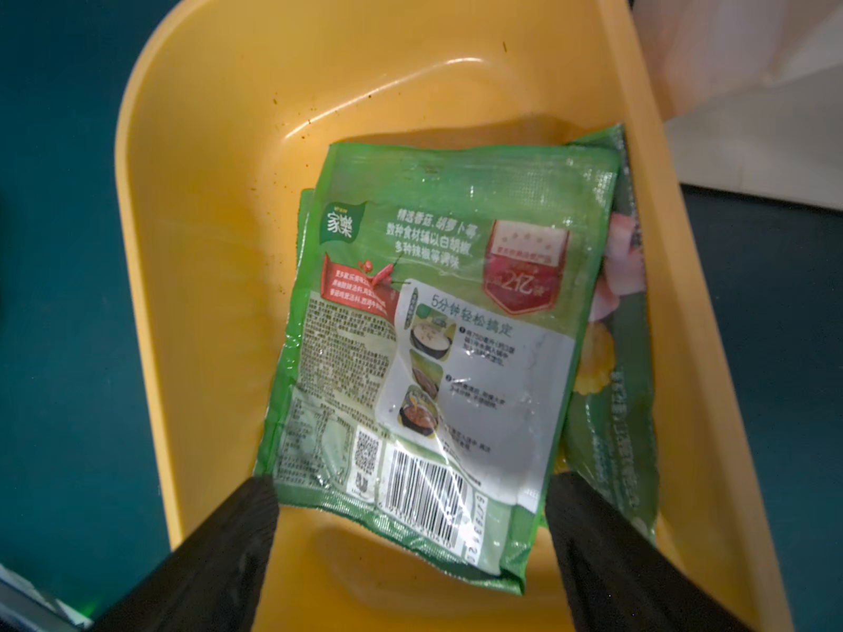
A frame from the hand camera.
The alignment correction needed for the yellow tray located at (x=205, y=164) in the gripper frame is 9 centimetres to the left and 7 centimetres up.
Lining the jaws up with the top packet located at (x=446, y=350) requires a translation of 1 centimetre to the right and 2 centimetres up.
Ignoring sideways offset, the yellow tray located at (x=205, y=164) is ahead of the fingertips along the tool axis by 10 centimetres.
Measured from the camera, the top packet located at (x=446, y=350) is 12 centimetres away.
